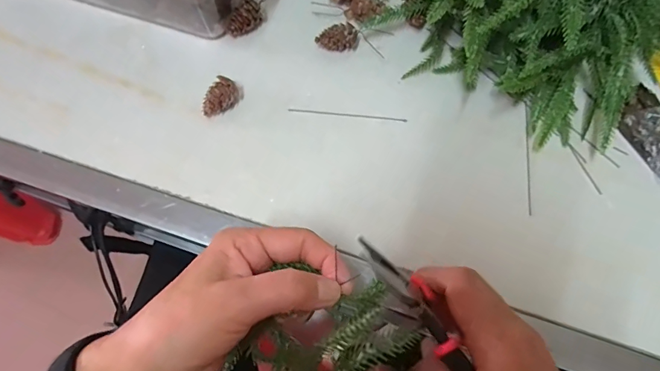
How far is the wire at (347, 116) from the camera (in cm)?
36.0
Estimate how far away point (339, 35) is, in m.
0.361
